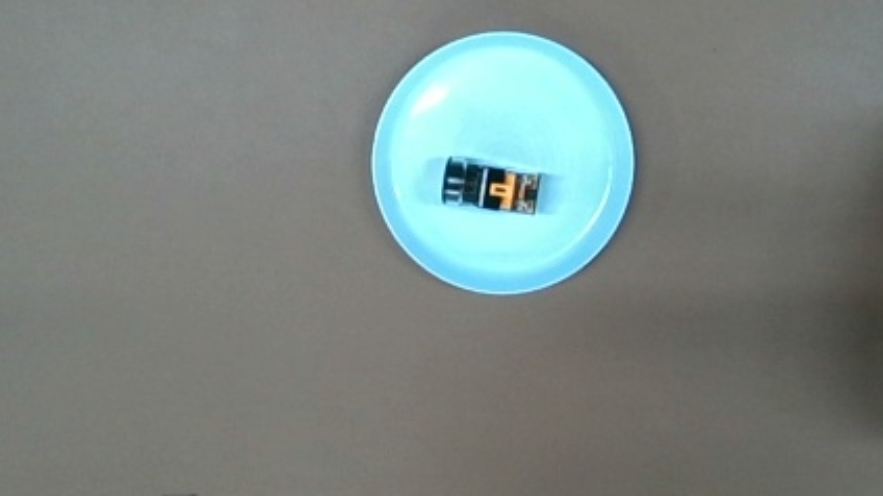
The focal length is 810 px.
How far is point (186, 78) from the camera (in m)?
0.589
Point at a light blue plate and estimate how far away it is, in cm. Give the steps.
Location: (513, 101)
Edge pixels: (445, 46), (561, 279)
Apparent size = √((561 − 445)² + (279 − 46)²) = 260 px
True size ≈ 18.6 cm
Distance from the camera = focal length × true size / apparent size = 810 × 18.6 / 260 = 57.9 cm
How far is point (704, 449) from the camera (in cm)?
62.1
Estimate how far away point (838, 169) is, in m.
0.587
